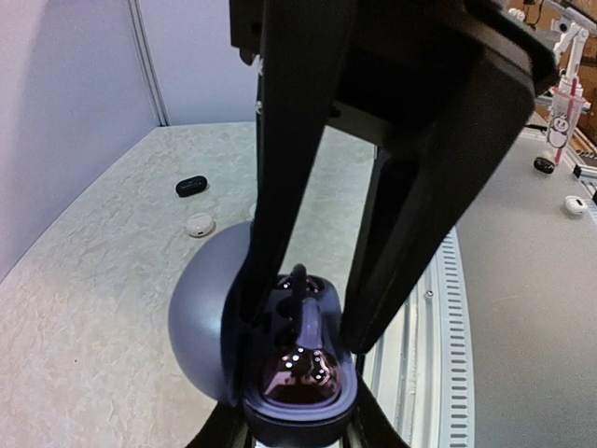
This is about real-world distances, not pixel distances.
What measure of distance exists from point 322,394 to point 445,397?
30.8 cm

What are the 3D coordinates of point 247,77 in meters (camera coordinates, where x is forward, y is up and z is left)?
(0.863, 0.415, 0.141)

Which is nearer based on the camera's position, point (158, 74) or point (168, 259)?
point (168, 259)

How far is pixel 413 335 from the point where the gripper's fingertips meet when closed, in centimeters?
29.9

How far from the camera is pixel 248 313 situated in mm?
73

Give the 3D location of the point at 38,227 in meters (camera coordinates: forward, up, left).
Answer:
(0.580, -0.018, 0.605)

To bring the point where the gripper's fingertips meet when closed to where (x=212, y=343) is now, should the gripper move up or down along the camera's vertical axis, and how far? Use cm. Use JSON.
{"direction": "up", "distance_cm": 2.9}

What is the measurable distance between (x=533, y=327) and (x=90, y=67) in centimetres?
108.1

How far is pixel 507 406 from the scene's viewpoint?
0.252 m

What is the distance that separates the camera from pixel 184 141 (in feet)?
2.740

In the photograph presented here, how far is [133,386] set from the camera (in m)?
0.316

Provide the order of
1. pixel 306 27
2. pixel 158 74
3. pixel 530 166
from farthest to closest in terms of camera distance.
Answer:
pixel 158 74 → pixel 530 166 → pixel 306 27

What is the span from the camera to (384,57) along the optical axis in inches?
2.79

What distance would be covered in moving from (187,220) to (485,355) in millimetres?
515

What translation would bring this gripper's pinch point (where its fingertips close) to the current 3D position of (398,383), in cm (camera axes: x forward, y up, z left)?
(20.9, -12.4, -11.1)

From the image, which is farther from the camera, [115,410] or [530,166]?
[530,166]

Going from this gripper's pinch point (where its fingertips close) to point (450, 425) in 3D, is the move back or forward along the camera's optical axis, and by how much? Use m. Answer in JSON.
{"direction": "forward", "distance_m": 0.161}

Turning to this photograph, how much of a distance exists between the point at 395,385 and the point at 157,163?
72.0 cm

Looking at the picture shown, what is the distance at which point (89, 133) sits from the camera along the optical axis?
2.334 feet

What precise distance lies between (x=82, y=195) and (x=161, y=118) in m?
0.437

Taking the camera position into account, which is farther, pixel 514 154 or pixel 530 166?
pixel 514 154

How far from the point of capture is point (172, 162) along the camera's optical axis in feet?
2.434

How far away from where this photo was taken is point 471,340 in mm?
324

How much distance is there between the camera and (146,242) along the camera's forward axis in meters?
0.522

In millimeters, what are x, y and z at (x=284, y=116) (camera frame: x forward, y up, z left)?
(57, 19, 2)

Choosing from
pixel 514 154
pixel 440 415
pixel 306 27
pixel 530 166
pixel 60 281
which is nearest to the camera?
pixel 306 27

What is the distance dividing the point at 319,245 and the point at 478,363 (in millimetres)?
280
